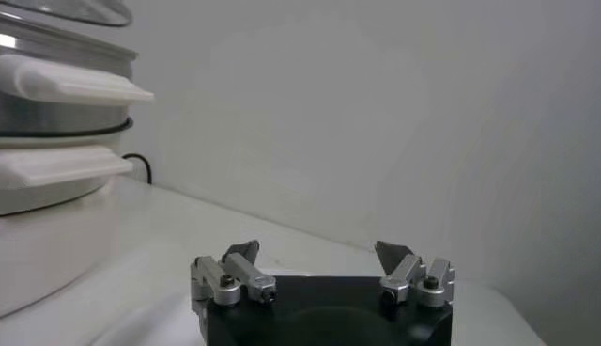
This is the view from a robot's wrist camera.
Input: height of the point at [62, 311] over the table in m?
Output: 0.000
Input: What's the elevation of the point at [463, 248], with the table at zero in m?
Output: 0.052
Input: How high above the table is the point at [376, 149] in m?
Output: 0.169
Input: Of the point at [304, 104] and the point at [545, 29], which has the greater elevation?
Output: point at [545, 29]
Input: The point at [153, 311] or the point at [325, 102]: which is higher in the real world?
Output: point at [325, 102]
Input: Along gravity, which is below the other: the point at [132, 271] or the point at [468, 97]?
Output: point at [132, 271]
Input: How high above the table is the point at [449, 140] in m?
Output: 0.210
